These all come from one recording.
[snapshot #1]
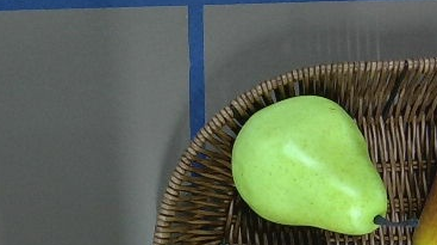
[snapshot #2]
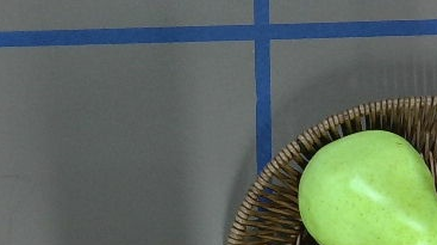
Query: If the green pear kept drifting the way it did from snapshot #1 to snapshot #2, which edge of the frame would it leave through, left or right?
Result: right
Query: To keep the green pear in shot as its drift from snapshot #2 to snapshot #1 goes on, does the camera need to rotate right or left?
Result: left
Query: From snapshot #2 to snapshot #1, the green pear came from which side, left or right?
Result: right
